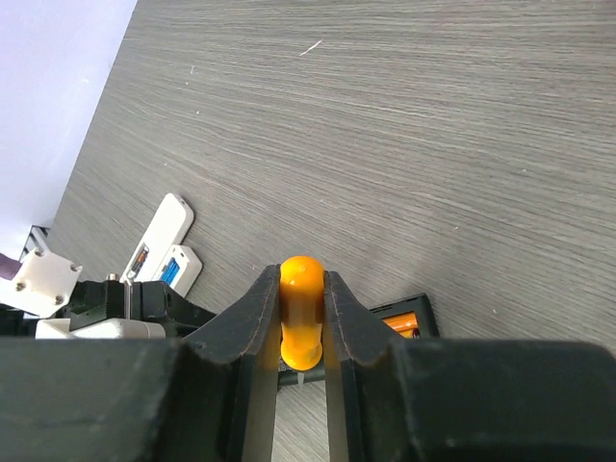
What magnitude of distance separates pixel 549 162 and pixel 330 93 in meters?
0.174

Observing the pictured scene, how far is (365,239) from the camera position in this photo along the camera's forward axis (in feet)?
0.876

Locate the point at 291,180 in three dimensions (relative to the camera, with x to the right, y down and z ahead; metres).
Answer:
(-0.015, -0.043, 0.320)

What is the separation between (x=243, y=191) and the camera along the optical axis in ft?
1.160

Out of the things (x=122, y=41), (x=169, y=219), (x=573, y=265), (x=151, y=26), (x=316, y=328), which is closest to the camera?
(x=316, y=328)

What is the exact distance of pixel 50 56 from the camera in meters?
0.589

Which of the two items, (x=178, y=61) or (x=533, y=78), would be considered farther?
(x=178, y=61)

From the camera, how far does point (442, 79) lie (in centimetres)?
25.5

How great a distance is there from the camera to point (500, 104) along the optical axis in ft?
0.750

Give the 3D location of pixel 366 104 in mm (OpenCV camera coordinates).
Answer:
(44, -97, 289)

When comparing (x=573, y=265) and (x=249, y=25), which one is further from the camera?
(x=249, y=25)

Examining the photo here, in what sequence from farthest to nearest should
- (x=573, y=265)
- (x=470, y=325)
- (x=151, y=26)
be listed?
(x=151, y=26) > (x=470, y=325) > (x=573, y=265)

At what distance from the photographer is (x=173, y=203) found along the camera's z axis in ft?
1.278

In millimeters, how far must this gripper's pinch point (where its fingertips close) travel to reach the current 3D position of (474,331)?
122

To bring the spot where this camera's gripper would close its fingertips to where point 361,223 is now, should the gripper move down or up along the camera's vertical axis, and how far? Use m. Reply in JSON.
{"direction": "up", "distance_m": 0.023}

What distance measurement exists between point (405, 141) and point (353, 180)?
0.046 metres

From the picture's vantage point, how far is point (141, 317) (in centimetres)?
19.6

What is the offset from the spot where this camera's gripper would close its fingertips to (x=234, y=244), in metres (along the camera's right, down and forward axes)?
(-0.066, -0.005, 0.198)

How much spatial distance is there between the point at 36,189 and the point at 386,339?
75.4cm

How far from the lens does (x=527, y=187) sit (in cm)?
21.1

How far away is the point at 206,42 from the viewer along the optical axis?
0.445 metres

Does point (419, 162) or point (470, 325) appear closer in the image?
point (470, 325)

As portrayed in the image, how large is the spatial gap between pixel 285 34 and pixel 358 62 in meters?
0.103

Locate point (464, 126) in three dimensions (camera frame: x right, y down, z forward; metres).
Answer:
(0.099, -0.067, 0.240)

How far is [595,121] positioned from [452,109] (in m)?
0.078

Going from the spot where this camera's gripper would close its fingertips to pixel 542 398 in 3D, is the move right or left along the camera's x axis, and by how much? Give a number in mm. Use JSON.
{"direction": "right", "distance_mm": 22}

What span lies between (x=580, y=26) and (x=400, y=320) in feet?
0.647
